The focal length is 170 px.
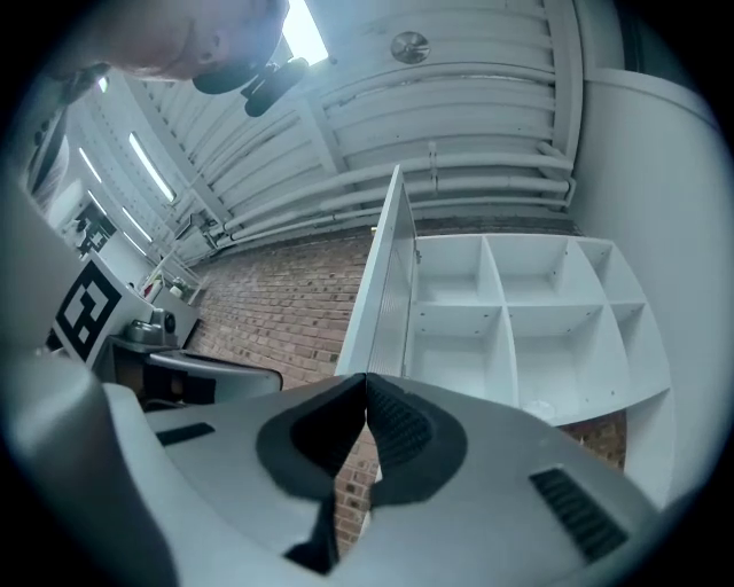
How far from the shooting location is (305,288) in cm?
115.0

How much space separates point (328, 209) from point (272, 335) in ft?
3.34

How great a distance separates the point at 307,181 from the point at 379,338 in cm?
178.6

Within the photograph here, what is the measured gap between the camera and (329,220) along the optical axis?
1.38 metres

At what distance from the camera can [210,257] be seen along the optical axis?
7.913 ft

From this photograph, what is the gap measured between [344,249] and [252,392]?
124.1 cm

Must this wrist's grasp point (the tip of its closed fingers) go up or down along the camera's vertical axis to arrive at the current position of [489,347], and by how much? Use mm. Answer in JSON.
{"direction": "down", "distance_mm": 135}

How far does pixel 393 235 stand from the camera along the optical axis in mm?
333

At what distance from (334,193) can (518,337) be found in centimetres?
162.3

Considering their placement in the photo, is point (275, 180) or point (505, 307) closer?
point (505, 307)

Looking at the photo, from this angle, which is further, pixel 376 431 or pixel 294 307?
pixel 294 307

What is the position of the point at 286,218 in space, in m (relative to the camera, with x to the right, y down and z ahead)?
(-0.721, -0.666, 1.425)

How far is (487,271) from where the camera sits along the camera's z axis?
531mm

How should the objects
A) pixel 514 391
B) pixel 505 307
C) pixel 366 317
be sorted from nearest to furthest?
pixel 366 317, pixel 514 391, pixel 505 307

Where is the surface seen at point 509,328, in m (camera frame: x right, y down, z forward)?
(0.365, 0.093, 0.361)

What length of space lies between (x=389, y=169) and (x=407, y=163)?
119 mm

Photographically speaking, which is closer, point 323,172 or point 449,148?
point 449,148

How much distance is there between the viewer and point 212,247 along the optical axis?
2.07 m

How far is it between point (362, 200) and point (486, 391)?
1.29m

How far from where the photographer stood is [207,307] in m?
1.50

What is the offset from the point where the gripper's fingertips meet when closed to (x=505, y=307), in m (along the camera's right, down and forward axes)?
(0.384, -0.009, 0.288)

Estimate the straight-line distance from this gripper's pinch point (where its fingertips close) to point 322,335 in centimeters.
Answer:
83.5

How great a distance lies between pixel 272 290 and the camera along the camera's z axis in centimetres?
125.8

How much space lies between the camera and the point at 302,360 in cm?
83.6

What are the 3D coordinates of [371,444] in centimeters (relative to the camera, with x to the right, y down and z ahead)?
(2.0, 58.2, 53.5)

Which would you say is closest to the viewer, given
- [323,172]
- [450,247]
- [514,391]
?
[514,391]

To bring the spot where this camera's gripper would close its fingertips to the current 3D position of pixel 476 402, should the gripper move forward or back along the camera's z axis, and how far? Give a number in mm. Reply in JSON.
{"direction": "back", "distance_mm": 45}
